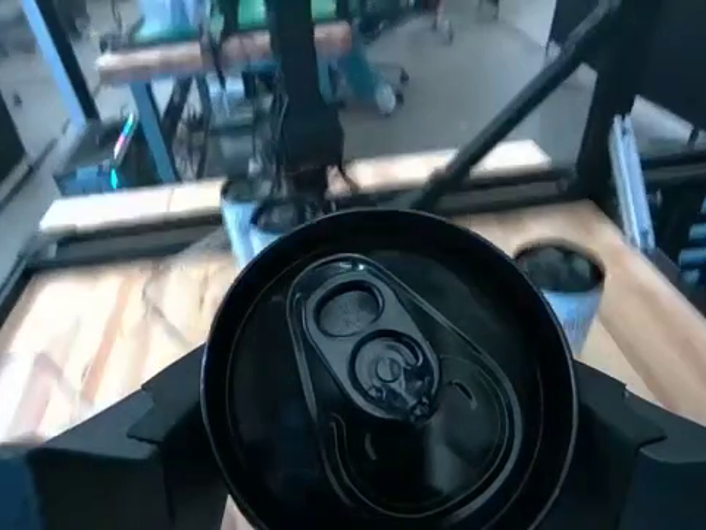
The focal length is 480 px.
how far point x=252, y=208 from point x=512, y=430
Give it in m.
0.342 metres
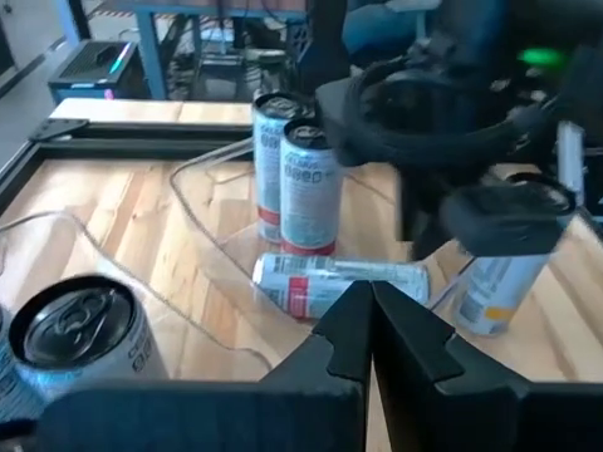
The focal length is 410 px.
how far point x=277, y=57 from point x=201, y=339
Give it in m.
2.496 metres
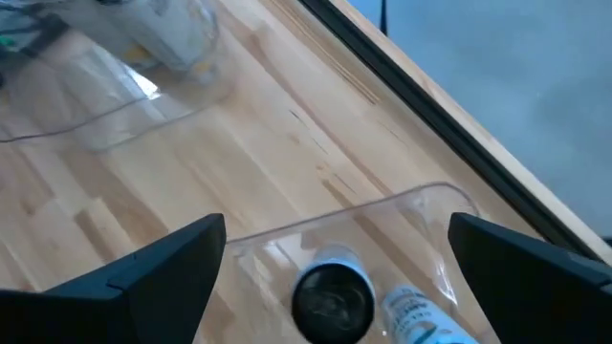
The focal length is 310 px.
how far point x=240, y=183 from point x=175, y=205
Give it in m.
0.086 metres
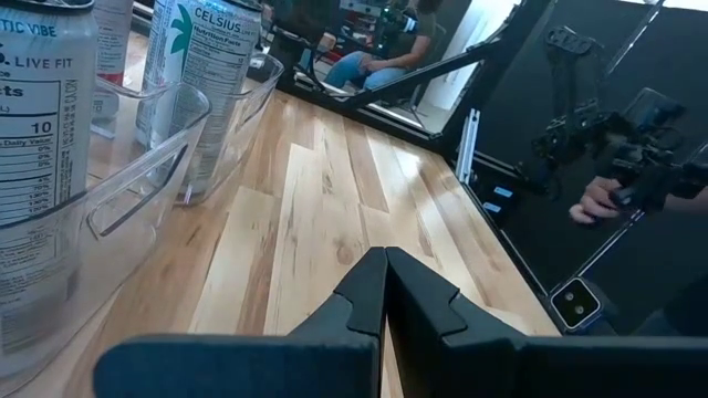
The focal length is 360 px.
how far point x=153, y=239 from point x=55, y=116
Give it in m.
0.160 metres
